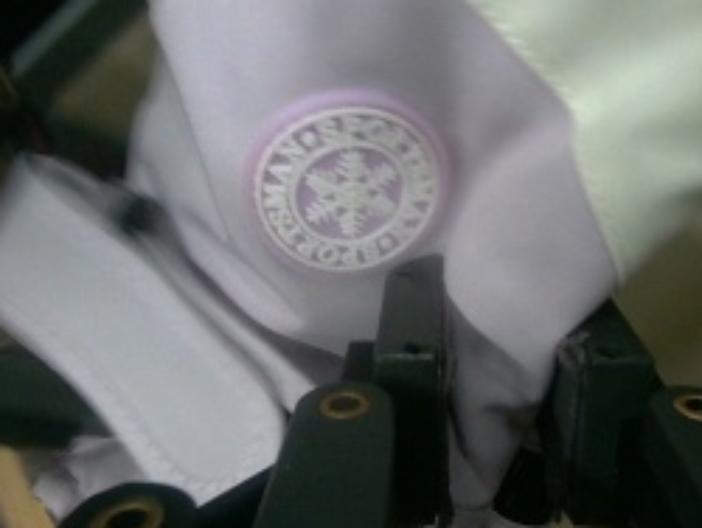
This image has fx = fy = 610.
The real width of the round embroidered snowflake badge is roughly 2.6 centimetres.
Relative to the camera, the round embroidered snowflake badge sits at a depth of 8.4 centimetres.
